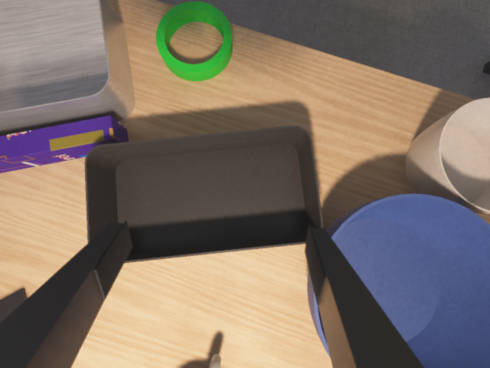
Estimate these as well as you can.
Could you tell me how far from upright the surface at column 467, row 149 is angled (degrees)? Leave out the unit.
90
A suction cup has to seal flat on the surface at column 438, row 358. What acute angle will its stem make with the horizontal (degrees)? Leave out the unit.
16
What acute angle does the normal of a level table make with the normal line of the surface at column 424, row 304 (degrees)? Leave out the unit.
0
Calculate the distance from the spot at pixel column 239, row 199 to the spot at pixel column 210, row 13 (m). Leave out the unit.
0.244
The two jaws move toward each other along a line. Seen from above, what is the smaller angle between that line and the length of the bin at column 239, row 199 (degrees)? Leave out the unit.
7
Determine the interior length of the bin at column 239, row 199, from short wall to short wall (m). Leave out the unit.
0.237
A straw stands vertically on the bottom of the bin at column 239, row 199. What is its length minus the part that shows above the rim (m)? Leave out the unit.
0.069
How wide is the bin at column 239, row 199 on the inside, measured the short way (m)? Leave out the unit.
0.121
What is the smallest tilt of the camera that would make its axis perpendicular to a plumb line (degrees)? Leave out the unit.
83
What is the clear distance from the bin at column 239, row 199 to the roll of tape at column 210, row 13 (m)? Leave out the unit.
0.096
